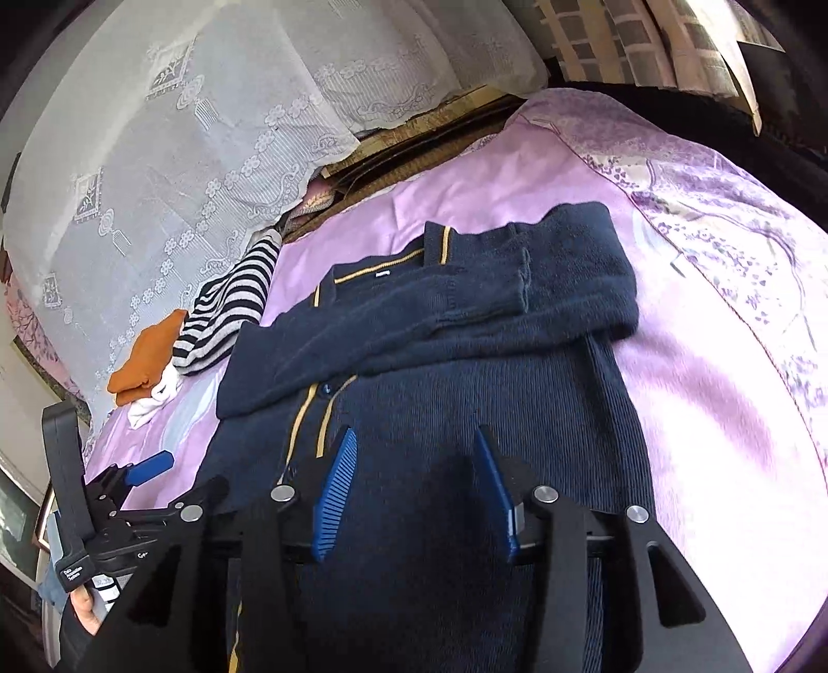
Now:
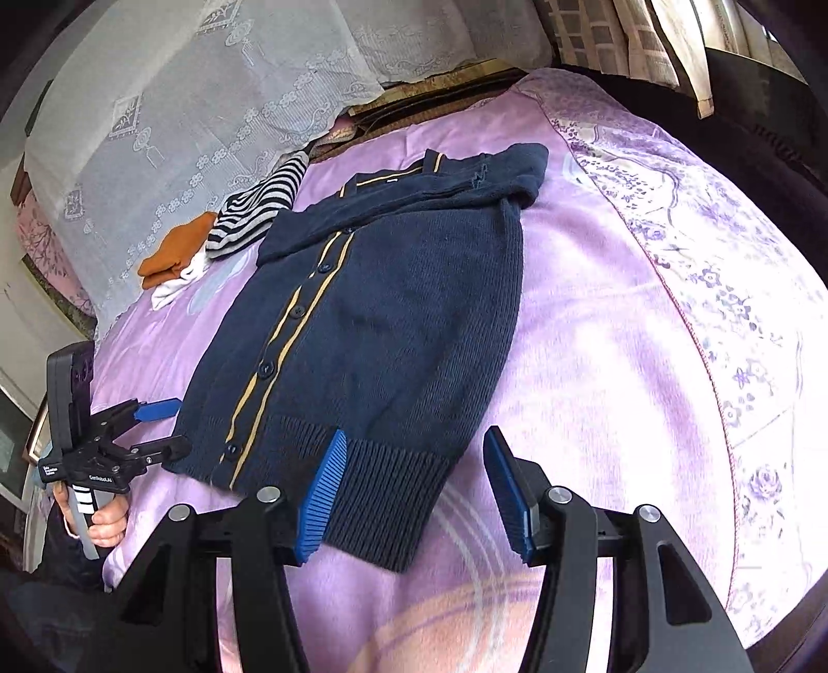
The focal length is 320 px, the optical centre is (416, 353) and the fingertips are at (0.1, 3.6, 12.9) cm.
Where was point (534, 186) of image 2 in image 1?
[631, 301]
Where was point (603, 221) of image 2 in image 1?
[751, 375]
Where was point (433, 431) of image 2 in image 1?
out of view
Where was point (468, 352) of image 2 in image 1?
out of view
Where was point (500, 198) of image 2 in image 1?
[582, 337]
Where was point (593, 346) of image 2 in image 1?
out of view
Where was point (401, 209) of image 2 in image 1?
[404, 357]
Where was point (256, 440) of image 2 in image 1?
out of view
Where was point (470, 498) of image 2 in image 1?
out of view
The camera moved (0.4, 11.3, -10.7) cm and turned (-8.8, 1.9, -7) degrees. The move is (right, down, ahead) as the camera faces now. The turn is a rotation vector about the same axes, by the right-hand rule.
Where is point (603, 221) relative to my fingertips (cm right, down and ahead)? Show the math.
Same point in image 1: (751, 375)
Lens distortion: too large to triangulate
Estimated depth ~ 19.3 cm
Right of the camera ~ 13.9 cm
Down from the camera ~ -9.8 cm
From the fingertips = (right, down, depth) - fingertips = (13.9, -9.8, 19.3) - (0.1, 3.6, 12.9) = (13.8, -13.4, 6.4) cm
Is that point where the fingertips would close? no
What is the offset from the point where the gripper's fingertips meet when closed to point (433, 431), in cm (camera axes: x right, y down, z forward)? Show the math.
Same point in image 1: out of view, so can't triangulate
Estimated depth ~ 14.1 cm
Right of the camera = (x - centre x) * depth / focal length = (433 - 416) * 14.1 / 320 = 0.7 cm
Down from the camera = (y - centre y) * depth / focal length = (431 - 353) * 14.1 / 320 = 3.4 cm
From the fingertips = (right, down, depth) - fingertips = (0.7, 3.4, 14.1) - (0.1, 3.6, 12.9) = (0.6, -0.2, 1.2) cm
Is that point where the fingertips would close? maybe
